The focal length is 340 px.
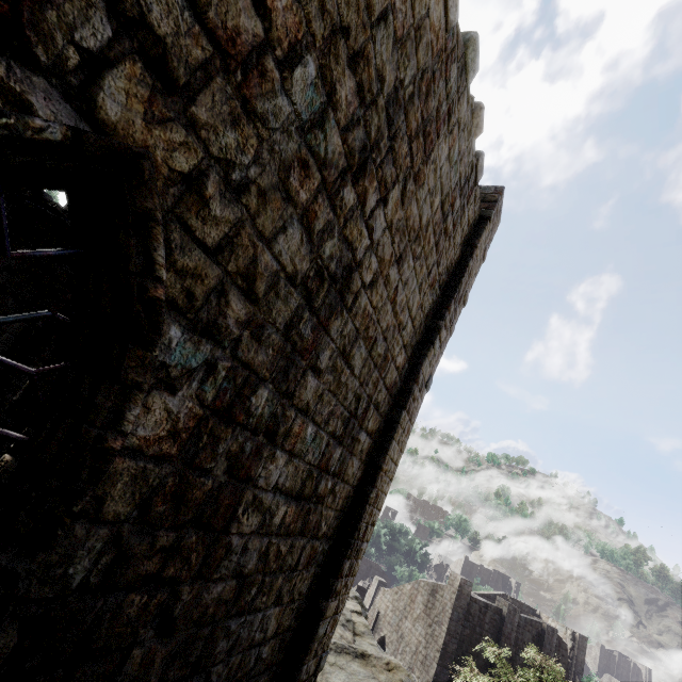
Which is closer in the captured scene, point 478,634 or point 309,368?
point 309,368

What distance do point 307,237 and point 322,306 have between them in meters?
0.85

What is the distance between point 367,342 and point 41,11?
4.45 m

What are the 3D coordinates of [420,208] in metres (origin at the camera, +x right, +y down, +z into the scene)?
(1.32, -2.21, 5.69)

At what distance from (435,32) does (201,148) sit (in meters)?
4.13

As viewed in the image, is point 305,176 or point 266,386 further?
point 266,386

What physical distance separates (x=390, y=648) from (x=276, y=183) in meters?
39.8

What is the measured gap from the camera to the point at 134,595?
2.68 meters

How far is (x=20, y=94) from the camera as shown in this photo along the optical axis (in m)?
1.46

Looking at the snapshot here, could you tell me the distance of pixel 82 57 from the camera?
1.59m

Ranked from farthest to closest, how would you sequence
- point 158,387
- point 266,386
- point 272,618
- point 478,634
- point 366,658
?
point 478,634
point 366,658
point 272,618
point 266,386
point 158,387

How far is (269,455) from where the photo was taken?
379 cm

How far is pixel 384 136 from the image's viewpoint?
411 centimetres

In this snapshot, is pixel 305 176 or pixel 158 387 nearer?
pixel 158 387

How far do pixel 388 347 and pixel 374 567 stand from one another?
59.7 m

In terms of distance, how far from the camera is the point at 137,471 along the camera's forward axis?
2445mm

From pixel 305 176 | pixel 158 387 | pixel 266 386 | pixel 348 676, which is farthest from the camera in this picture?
pixel 348 676

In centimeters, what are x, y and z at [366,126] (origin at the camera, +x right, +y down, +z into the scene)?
(27, -234, 372)

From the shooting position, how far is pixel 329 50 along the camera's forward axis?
9.62 feet

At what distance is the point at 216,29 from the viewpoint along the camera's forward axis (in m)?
2.08

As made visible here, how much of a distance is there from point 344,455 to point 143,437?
149 inches

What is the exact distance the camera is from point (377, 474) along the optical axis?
673cm

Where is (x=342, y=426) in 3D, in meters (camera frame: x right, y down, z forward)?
(0.02, 1.34, 5.33)
